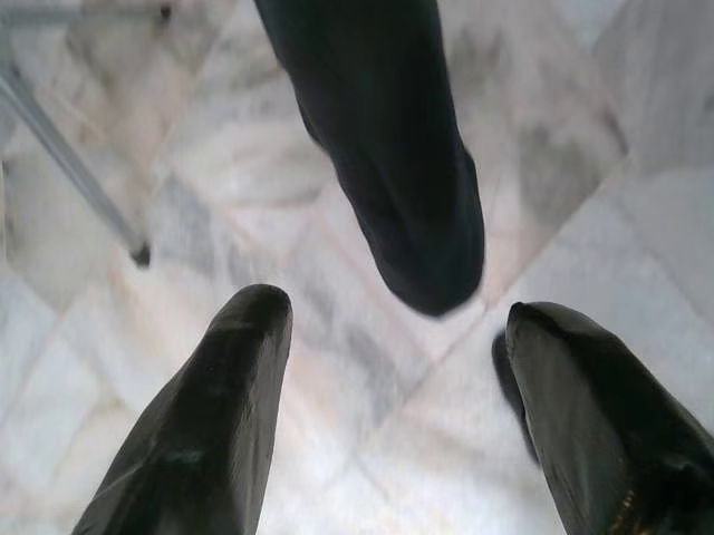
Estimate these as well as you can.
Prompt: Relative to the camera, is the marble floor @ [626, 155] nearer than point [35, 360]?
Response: yes

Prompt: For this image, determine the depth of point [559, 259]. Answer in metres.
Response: 0.633m

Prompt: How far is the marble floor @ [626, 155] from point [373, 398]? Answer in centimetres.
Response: 49.5cm

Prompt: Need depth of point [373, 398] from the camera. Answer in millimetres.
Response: 669mm

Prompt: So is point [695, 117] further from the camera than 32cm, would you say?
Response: yes

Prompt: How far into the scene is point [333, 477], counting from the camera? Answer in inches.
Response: 26.6in

